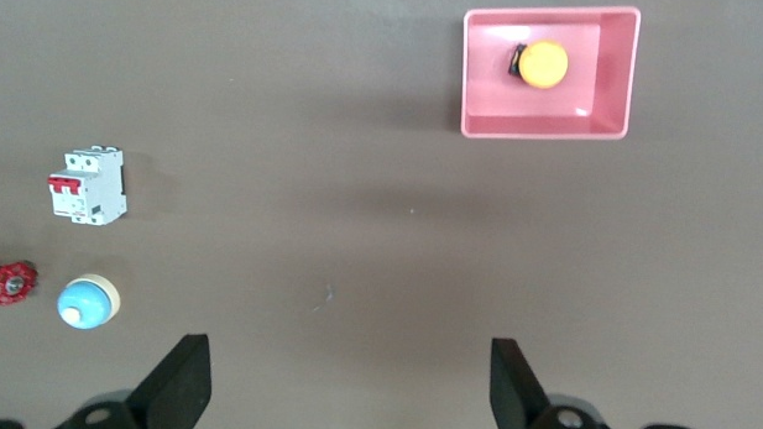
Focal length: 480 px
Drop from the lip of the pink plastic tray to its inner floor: 6.6 cm
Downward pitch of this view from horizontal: 70°
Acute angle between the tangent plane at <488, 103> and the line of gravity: 89°
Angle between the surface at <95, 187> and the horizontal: 87°
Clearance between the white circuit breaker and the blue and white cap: 9.1 cm
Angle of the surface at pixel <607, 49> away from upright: 7°
